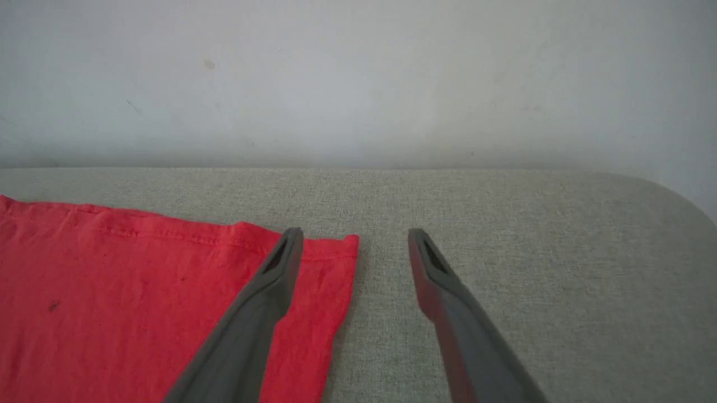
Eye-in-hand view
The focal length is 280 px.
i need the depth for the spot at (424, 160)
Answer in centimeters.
34.5

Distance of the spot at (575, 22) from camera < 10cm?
No

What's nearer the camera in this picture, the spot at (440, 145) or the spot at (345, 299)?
spot at (345, 299)

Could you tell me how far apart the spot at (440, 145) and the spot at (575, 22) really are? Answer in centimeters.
15.6

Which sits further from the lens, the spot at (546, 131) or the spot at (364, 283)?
spot at (546, 131)

